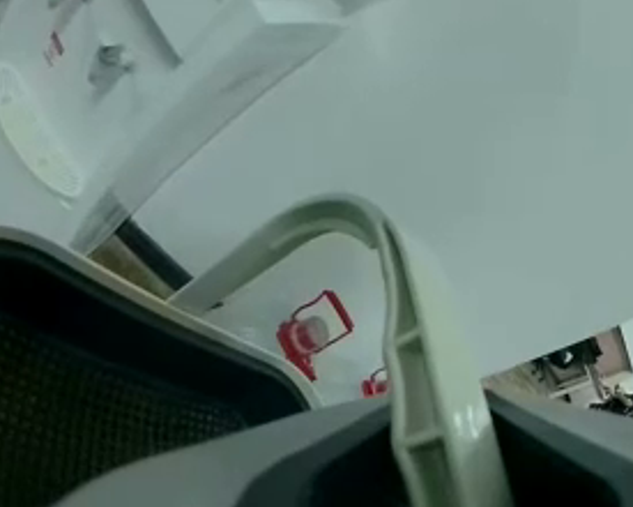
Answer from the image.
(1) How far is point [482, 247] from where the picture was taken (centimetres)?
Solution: 67.9 centimetres or so.
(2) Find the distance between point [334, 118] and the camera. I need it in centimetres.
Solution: Close to 59.8 centimetres.
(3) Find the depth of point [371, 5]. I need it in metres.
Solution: About 0.463 metres.
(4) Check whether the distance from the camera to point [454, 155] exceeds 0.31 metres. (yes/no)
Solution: Yes
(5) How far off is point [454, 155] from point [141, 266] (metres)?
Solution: approx 0.864 metres
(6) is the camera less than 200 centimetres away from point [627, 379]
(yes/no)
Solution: No
